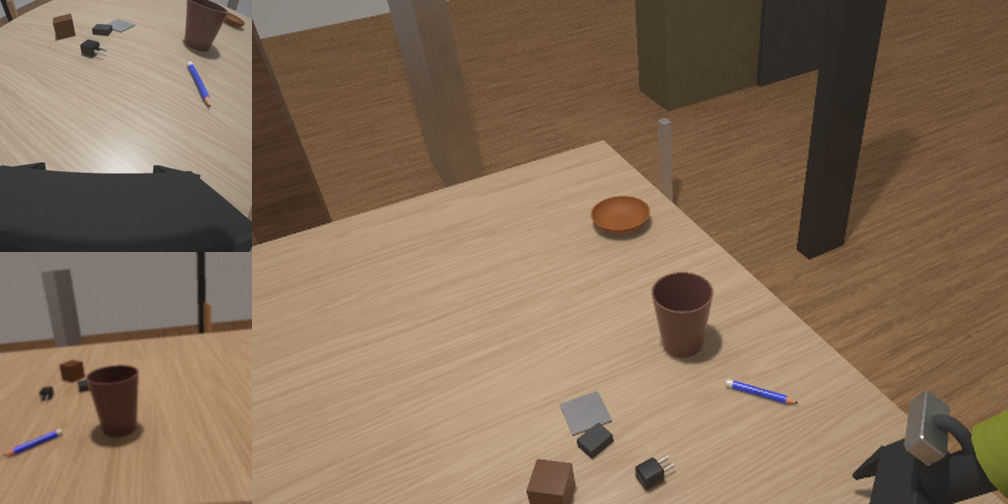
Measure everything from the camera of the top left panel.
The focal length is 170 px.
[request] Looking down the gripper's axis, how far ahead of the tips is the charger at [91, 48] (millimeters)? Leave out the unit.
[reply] 134
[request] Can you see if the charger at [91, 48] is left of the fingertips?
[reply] Yes
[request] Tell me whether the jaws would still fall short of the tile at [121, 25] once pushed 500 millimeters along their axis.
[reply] No
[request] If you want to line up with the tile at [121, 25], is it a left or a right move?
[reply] right
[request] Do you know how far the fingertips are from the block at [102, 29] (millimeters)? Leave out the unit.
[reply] 294
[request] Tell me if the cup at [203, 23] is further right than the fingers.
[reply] Yes
